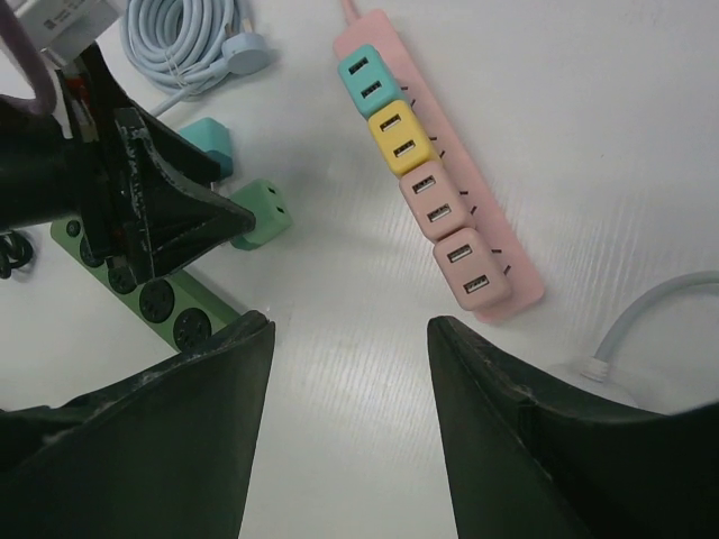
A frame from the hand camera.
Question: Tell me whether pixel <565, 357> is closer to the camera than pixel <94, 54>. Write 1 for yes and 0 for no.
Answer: 0

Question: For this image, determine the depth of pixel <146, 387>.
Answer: about 79 millimeters

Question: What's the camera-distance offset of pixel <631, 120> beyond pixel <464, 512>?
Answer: about 168 millimeters

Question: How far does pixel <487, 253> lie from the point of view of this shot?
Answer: about 225 millimeters

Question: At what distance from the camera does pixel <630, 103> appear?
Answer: about 270 millimeters

